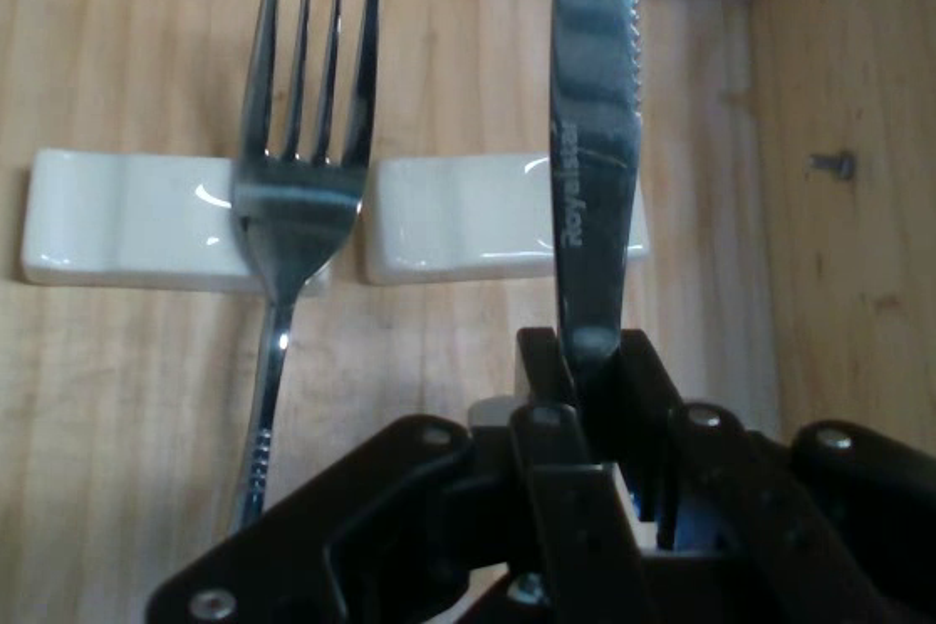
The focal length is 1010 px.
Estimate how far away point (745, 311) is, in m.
0.287
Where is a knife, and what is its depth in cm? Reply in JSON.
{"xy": [594, 141], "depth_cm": 16.2}
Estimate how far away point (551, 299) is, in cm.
27.6
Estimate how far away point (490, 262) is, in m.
0.263
